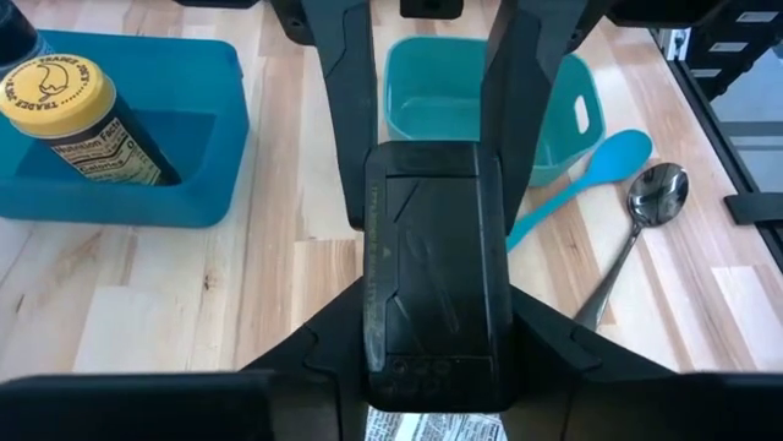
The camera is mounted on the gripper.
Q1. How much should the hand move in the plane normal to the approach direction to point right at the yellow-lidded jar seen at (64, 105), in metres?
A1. 0.175 metres left; 0.044 metres up

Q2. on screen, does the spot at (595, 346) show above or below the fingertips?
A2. below

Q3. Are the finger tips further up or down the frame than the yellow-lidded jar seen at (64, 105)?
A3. down

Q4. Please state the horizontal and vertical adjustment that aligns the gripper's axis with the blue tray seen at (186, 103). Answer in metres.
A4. 0.185 metres left; 0.038 metres up

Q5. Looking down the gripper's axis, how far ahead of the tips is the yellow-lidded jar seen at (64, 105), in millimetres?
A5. 106 millimetres

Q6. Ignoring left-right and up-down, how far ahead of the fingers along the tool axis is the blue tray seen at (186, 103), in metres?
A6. 0.247 metres

